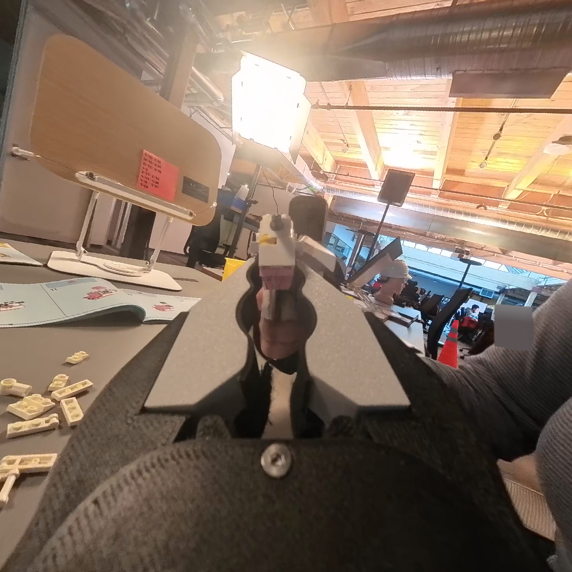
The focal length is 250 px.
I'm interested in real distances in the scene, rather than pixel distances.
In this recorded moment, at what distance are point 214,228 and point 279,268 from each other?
128.02 inches

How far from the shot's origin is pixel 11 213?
9.548 ft

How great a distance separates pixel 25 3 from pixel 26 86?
2.364ft

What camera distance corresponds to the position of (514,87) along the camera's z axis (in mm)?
1999

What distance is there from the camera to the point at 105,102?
0.451 m

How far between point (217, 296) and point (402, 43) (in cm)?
281.8

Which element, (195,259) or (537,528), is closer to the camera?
(537,528)

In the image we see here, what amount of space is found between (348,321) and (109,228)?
5034 mm

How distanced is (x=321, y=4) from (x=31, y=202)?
3837mm

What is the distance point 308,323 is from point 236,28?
3.742 meters

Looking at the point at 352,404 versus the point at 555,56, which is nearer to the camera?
the point at 352,404

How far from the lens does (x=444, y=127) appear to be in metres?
3.467

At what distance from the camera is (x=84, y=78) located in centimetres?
42.5

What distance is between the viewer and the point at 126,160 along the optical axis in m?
0.482

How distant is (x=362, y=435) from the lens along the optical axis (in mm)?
60

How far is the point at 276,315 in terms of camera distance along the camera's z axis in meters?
0.197

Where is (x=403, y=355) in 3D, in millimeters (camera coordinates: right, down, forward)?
(36, 21, 78)

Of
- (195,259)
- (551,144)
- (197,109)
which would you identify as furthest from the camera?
(197,109)

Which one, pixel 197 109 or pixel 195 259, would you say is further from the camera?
pixel 197 109

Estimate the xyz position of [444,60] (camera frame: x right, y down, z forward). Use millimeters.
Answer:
(1204, -1706, 1975)

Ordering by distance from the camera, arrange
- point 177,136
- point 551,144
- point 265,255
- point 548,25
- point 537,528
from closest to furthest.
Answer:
point 265,255 → point 537,528 → point 177,136 → point 548,25 → point 551,144

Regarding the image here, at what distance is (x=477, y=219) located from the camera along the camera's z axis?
5017 millimetres

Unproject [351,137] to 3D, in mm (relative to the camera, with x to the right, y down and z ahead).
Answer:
(1251, -2831, 4917)
